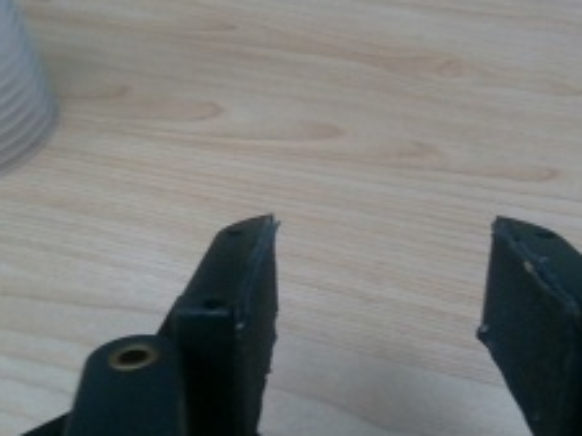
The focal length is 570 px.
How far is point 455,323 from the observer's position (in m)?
0.165

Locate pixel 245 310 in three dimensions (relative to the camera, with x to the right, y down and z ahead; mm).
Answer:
(-6, 12, 76)

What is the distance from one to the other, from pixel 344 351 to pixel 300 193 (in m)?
0.064

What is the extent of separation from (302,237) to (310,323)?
0.033 metres

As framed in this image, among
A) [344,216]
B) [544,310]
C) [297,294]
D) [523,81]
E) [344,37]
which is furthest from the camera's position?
[344,37]

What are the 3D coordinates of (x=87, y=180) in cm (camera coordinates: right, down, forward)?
(-7.2, -1.3, 20.7)

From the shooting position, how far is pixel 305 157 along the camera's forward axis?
8.46 inches

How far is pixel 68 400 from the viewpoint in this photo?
0.494ft

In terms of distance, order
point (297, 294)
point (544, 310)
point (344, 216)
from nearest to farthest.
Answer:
point (544, 310) → point (297, 294) → point (344, 216)

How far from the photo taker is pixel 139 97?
9.47 inches

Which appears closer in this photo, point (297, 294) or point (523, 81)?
point (297, 294)

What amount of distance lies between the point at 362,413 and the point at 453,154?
0.112 metres

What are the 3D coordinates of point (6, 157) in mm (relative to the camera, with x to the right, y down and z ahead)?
(-102, -22, 211)

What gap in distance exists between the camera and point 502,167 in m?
0.211

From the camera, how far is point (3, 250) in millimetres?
186

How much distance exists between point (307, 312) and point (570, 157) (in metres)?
0.125

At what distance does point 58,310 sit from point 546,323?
5.53 inches

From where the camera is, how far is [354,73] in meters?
0.252

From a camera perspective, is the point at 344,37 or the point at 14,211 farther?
the point at 344,37

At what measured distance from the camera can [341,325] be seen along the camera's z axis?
0.542 ft

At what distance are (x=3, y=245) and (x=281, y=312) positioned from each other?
0.307 ft

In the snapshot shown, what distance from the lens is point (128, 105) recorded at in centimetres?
23.7

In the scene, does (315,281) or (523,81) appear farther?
(523,81)
